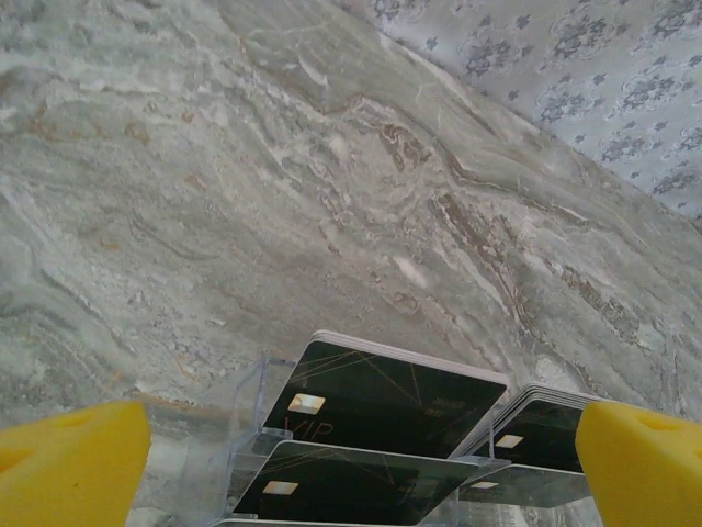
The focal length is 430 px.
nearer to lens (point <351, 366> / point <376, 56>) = point <351, 366>
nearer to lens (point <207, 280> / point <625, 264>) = point <207, 280>
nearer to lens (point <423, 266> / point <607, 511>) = point <607, 511>
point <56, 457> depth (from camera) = 67 mm
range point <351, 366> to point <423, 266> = 198 mm
